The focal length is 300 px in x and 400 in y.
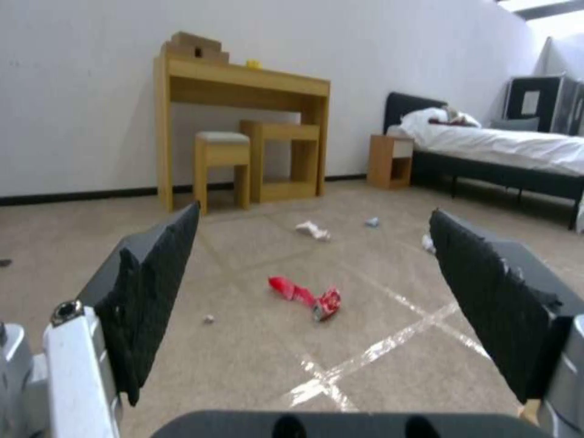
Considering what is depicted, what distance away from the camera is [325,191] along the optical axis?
2829 mm

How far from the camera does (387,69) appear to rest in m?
3.541

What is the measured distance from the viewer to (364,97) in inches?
133.38

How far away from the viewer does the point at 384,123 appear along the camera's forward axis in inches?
144.14

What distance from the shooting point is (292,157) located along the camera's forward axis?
2.837 m

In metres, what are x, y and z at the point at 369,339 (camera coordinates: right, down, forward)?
(0.257, 0.310, 0.989)

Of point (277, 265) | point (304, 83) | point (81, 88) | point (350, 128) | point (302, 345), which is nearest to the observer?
point (302, 345)

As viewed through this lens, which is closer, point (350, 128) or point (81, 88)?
point (81, 88)

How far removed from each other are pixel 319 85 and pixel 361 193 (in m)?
0.920

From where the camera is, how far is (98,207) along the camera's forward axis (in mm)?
1947

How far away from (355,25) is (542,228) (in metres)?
2.215

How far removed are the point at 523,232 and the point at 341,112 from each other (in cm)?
183.7

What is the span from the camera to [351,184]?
10.760 feet

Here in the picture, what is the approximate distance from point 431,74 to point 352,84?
1514 mm

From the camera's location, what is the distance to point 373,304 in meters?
1.177

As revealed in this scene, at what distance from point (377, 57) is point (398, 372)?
3.139m

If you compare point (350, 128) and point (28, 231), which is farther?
point (350, 128)

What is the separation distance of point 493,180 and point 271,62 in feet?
7.218

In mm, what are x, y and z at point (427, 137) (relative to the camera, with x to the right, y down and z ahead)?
(1461, -637, 3212)

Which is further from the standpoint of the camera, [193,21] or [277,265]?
[193,21]

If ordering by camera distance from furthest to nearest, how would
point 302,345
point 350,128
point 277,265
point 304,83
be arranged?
point 350,128
point 304,83
point 277,265
point 302,345

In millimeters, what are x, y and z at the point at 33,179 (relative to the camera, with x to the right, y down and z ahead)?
(-1660, -170, 1877)

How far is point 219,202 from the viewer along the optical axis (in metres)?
2.275
